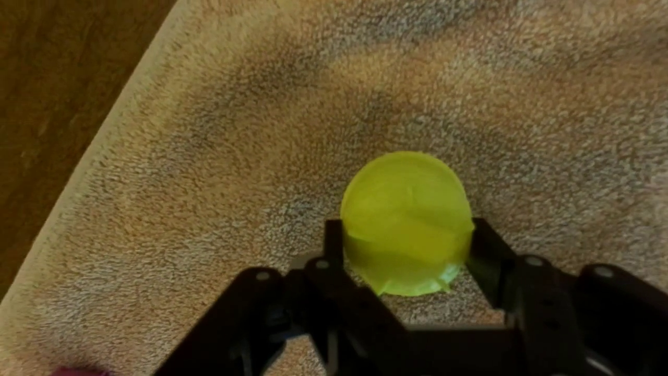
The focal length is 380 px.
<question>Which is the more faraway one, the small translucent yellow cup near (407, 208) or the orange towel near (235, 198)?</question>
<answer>orange towel</answer>
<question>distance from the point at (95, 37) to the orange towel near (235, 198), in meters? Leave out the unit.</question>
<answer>0.097</answer>
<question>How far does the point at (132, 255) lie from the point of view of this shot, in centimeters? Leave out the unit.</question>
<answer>20.6</answer>
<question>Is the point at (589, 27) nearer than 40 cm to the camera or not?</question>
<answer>Yes.</answer>
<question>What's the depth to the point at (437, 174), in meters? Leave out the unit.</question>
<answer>0.148</answer>
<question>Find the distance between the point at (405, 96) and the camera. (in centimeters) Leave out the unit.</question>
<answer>17.1</answer>
